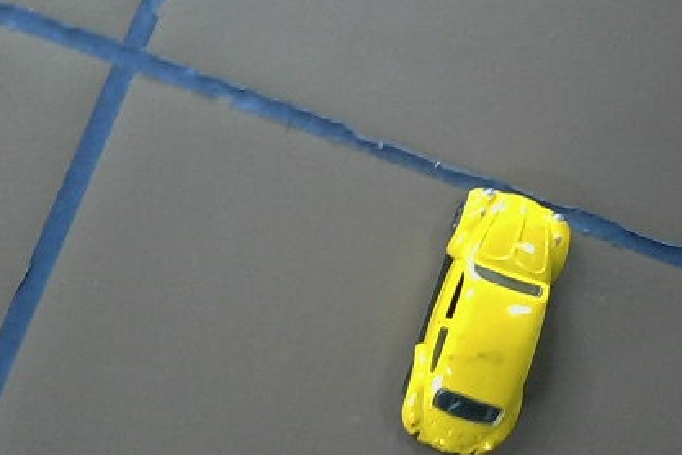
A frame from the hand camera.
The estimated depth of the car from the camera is 308 mm.
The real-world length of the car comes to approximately 107 mm.
